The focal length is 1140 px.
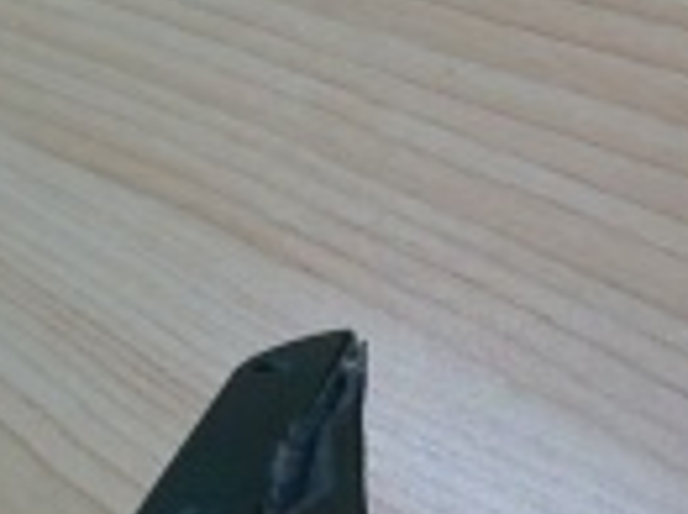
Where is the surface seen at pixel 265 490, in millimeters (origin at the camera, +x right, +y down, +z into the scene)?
(-5, 15, 76)

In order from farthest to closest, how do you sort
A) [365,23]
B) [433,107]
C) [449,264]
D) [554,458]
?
[365,23] > [433,107] > [449,264] > [554,458]

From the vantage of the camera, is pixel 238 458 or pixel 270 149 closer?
pixel 238 458

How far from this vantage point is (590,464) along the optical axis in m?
0.15

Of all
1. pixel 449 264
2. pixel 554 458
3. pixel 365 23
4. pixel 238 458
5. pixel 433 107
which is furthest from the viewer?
pixel 365 23

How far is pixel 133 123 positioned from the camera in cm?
23.5

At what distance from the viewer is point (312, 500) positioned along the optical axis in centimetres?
8.2

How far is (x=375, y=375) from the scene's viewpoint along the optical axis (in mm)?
174

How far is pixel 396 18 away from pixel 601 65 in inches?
1.83

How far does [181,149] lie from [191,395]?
2.33 inches

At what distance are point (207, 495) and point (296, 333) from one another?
0.11m

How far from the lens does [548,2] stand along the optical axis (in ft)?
0.71

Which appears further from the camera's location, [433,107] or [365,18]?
[365,18]

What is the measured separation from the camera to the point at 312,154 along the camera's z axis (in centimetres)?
21.2

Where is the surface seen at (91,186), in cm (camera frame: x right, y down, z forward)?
(-4.6, -1.3, 22.7)

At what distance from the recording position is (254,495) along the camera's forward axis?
75 mm

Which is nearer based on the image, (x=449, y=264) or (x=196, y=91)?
(x=449, y=264)

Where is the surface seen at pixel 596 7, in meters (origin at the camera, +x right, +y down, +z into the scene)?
(0.047, -0.046, 0.212)

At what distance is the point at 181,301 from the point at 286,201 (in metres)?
0.03

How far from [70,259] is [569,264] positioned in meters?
0.09

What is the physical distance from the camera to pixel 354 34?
230mm

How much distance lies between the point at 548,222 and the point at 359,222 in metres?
0.03

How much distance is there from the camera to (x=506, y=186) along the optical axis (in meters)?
0.19
